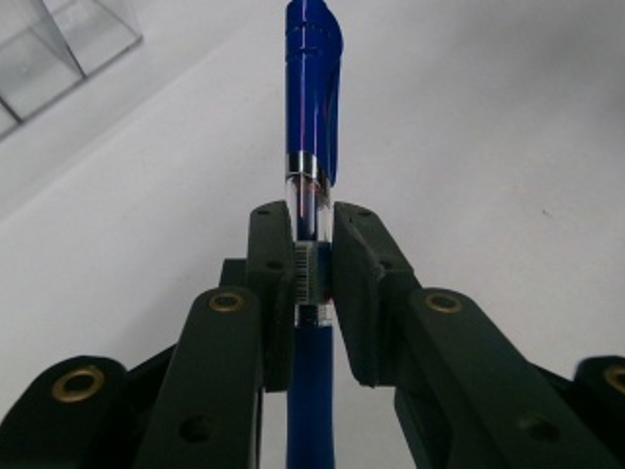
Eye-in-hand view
the spot at pixel [573, 296] distance from the pen at [313, 147]: 16.1 centimetres
the spot at pixel [415, 208] distance from lens: 21.0 centimetres
which nearer the pen at [313, 147] vs the spot at pixel [118, 329]: The pen at [313, 147]
the spot at pixel [575, 153] distance to camera: 23.0 centimetres
camera proximity the spot at pixel [319, 335] vs the spot at pixel [508, 81]: The spot at pixel [319, 335]
distance between the spot at pixel [377, 176] and the spot at pixel [415, 208]: 2.4 centimetres
distance from the spot at pixel [319, 335] to the spot at pixel [118, 329]: 11.9 centimetres
